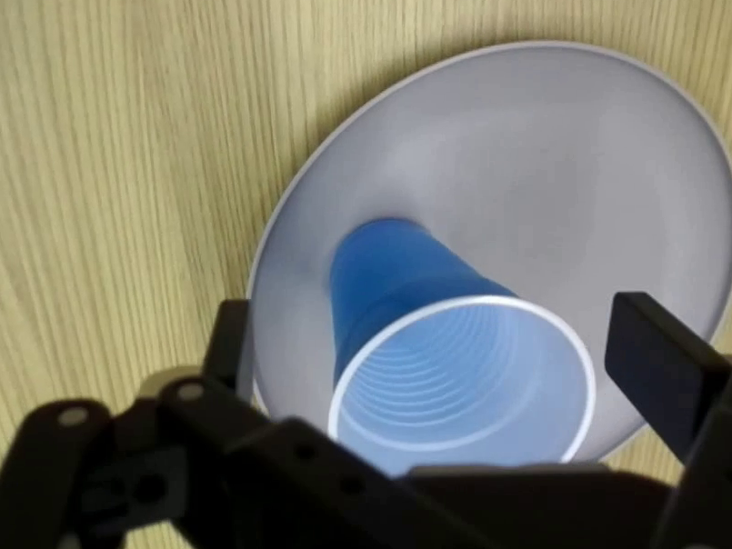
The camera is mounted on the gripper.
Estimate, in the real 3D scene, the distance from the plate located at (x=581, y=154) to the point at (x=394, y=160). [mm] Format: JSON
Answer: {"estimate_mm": 95}
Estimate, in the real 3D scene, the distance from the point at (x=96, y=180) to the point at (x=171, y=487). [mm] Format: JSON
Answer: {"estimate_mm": 209}
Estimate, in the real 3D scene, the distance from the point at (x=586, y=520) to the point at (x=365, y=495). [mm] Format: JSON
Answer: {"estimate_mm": 29}
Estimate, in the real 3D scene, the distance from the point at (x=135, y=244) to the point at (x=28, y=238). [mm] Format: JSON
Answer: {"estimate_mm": 47}
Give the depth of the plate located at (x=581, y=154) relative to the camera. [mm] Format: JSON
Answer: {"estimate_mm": 335}
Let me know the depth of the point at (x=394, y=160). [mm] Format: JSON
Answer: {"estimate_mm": 310}
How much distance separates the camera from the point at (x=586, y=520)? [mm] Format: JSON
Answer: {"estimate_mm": 89}
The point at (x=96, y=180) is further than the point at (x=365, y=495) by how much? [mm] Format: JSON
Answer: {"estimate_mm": 200}
